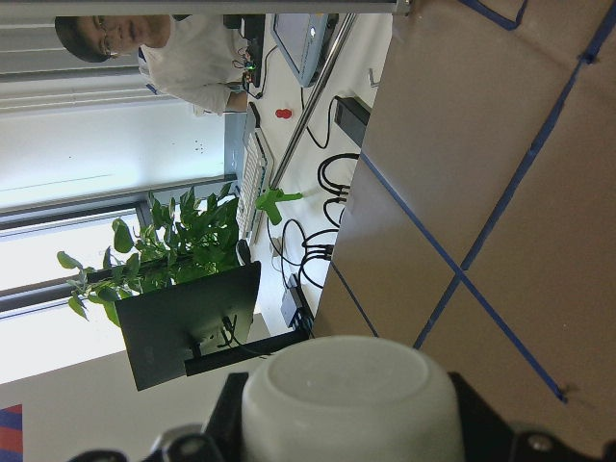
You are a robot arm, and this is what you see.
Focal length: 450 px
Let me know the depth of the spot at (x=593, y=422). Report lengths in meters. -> That's 0.394 m.
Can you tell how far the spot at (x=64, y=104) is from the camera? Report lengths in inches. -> Maybe 126.0 in.
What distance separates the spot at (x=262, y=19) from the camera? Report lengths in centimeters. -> It's about 106.5 cm away.
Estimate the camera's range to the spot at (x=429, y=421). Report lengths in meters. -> The spot at (x=429, y=421) sits about 0.125 m away.
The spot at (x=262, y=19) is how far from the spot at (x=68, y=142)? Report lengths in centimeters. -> Close to 290.4 cm.
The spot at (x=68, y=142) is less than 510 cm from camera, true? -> yes
